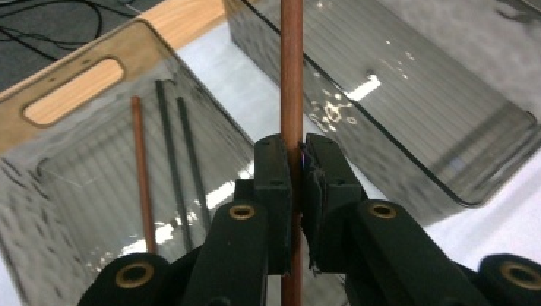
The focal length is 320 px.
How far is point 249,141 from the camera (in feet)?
0.656

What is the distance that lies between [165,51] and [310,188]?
20.3 cm

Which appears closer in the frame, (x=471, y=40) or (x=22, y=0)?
(x=471, y=40)

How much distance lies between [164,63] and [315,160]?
0.240 m

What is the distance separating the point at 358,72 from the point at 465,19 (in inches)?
3.79

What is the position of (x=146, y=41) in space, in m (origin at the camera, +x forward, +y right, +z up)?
(0.260, -0.103, 0.092)

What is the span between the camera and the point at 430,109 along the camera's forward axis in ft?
0.938

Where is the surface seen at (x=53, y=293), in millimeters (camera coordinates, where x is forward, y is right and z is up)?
(192, -134, -87)

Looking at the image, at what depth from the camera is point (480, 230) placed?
244 mm

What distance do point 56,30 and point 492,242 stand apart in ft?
4.830

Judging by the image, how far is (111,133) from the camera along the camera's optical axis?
28.9 cm

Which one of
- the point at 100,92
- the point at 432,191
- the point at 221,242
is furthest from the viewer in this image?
the point at 100,92

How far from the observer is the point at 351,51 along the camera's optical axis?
0.314 m

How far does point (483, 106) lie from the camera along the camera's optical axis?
0.933ft

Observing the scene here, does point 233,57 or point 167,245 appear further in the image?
point 233,57

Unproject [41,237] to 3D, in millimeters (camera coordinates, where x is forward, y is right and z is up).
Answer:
(219, -162, -60)

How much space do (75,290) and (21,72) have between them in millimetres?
1250

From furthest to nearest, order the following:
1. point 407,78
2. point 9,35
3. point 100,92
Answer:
point 9,35 > point 407,78 > point 100,92

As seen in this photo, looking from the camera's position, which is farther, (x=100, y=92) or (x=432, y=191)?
(x=100, y=92)

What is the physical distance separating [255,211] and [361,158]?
0.193 m

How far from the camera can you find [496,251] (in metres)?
0.238

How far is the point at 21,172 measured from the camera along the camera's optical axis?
0.256 metres

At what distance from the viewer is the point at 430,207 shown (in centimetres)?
20.9
